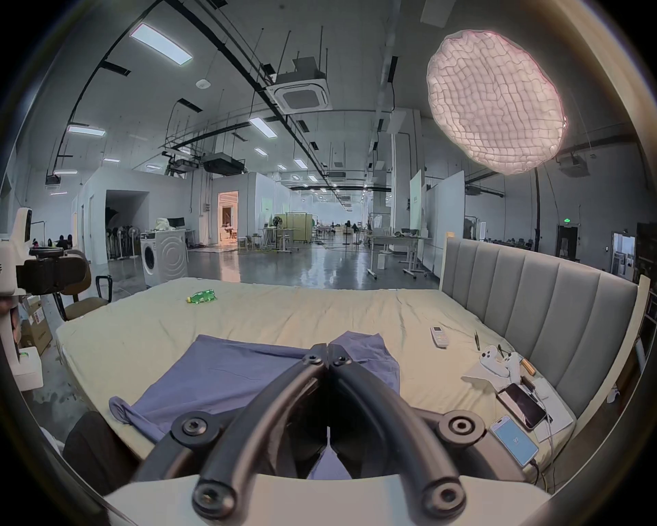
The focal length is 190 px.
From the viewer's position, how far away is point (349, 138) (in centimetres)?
700.2

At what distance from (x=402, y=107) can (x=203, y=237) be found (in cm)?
891.6

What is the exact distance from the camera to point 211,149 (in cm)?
606.7

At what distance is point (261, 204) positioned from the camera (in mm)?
7086

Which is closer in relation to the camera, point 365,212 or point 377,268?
point 377,268

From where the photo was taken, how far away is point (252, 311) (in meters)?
0.834

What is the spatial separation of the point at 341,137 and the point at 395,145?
8.829ft

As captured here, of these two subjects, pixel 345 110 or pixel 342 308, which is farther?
pixel 345 110

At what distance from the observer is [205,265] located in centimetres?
413.0

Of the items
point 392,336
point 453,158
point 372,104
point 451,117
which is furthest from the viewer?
point 453,158

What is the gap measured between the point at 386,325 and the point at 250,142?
27.462ft

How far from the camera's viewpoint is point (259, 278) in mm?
3275

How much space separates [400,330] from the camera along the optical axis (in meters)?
0.693

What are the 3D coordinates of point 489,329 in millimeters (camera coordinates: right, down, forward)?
(676, 280, 599)

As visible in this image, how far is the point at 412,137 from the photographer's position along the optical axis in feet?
17.220

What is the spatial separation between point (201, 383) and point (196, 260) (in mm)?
5344

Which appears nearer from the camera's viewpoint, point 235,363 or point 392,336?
point 235,363

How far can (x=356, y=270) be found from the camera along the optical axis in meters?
3.930

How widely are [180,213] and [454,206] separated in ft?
28.772

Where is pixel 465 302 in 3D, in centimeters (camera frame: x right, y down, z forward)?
(70.9, 20.5, 83.1)

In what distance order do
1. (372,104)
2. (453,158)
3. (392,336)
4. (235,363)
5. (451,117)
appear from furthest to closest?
(453,158) → (372,104) → (451,117) → (392,336) → (235,363)

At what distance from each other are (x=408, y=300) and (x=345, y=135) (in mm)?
8044

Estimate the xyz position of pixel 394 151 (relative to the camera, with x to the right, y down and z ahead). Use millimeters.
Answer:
(2157, -3677, 5520)
